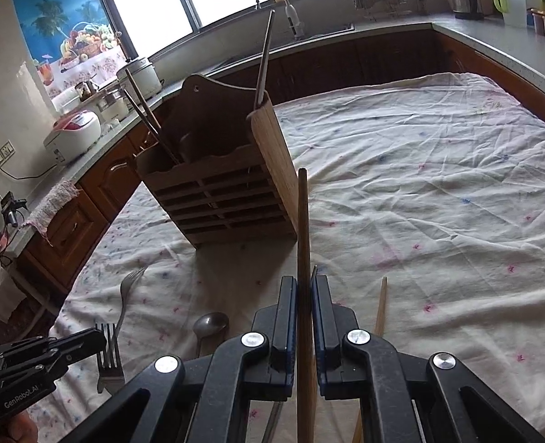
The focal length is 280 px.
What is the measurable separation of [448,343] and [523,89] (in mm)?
551

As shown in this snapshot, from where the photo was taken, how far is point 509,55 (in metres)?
0.35

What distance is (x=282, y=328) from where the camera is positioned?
83 mm

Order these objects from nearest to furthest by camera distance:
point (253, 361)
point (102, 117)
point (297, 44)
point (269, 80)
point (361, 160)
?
point (253, 361) < point (361, 160) < point (297, 44) < point (269, 80) < point (102, 117)

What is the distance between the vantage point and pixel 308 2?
1.30 meters

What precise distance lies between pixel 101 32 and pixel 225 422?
2610mm

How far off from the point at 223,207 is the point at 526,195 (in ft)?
1.07

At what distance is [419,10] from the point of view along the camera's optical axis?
3.398 ft

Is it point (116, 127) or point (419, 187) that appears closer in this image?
point (419, 187)

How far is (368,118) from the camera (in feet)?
1.42

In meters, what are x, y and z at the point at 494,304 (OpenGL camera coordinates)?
(0.167, -0.067, -0.159)

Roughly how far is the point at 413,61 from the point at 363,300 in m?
1.19

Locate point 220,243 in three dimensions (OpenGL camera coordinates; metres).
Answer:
(-0.063, -0.027, -0.340)

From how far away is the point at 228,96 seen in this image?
0.870ft

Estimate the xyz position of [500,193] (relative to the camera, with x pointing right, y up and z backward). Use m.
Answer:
(0.239, 0.028, -0.224)

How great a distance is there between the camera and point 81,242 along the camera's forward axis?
3.110 ft

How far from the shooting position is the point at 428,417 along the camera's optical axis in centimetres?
4.8

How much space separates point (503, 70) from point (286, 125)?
529mm

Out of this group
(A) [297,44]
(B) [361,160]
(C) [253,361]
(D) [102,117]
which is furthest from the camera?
(D) [102,117]

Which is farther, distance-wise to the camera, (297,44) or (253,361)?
(297,44)

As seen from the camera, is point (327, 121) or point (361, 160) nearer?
point (361, 160)

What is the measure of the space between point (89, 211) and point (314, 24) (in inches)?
62.09

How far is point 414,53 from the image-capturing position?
36.75 inches
